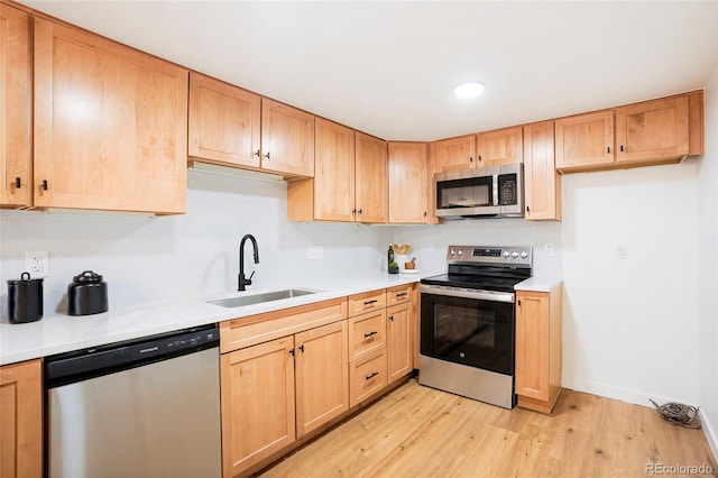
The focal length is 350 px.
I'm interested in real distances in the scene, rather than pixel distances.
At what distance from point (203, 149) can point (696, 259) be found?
3282 mm

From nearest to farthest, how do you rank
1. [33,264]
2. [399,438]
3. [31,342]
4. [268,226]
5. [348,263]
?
[31,342] → [33,264] → [399,438] → [268,226] → [348,263]

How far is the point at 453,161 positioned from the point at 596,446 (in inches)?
90.6

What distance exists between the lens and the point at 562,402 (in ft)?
8.86

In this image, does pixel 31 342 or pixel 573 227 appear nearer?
pixel 31 342

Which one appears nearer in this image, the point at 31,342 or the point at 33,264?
the point at 31,342

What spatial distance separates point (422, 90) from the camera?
7.16ft

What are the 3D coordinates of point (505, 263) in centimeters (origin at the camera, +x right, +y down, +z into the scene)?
(131, 22, 316)

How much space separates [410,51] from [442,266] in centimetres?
228

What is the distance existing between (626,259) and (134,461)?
3287 mm

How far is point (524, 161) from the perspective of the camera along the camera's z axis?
2.83 m

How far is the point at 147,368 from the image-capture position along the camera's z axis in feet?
4.77

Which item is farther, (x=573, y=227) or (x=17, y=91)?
(x=573, y=227)

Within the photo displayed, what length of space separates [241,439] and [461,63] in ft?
7.39

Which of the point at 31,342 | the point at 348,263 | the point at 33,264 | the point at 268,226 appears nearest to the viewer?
the point at 31,342

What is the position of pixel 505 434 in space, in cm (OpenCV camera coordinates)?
(94, 126, 227)

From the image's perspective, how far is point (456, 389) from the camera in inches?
112

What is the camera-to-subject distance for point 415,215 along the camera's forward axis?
10.9 feet

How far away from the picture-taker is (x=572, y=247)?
2902 mm

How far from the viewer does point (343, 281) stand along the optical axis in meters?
2.95

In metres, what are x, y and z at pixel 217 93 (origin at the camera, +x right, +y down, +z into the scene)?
(-0.81, -0.83, 2.00)

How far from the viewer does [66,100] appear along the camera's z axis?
1494 millimetres

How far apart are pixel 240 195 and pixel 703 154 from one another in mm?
3011
